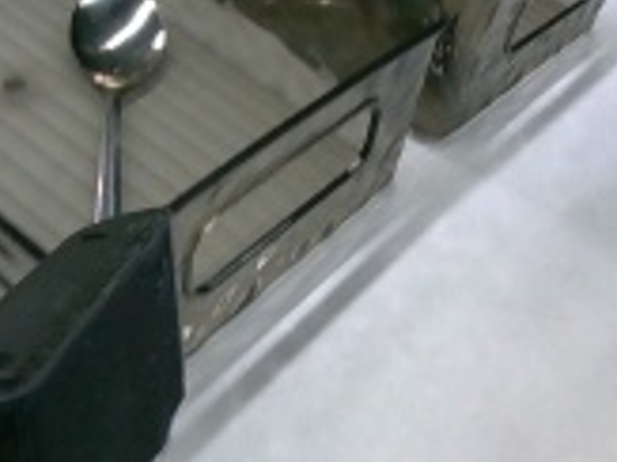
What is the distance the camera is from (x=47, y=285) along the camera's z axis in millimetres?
83

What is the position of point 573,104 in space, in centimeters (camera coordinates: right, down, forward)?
(12.3, -5.9, 36.8)

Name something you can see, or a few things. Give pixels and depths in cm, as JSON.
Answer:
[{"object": "spoon", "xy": [115, 66], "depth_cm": 32.3}]

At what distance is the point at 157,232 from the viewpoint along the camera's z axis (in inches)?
3.63

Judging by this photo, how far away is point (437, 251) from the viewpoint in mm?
298

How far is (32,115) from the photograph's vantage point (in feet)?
1.031

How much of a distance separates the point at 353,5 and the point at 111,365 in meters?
0.228

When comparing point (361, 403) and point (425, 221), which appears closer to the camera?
point (361, 403)

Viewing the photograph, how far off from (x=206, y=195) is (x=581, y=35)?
27.4cm

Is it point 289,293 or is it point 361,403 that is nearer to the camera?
point 361,403

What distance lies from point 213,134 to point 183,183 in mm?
29

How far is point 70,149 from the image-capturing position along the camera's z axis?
30.5 cm

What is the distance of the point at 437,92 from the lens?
318mm

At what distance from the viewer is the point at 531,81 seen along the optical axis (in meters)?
0.375

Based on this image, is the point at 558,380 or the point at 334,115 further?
the point at 558,380

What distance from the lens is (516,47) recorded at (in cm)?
33.5

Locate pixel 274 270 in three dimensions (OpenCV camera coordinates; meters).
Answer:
(-0.010, 0.013, 0.270)
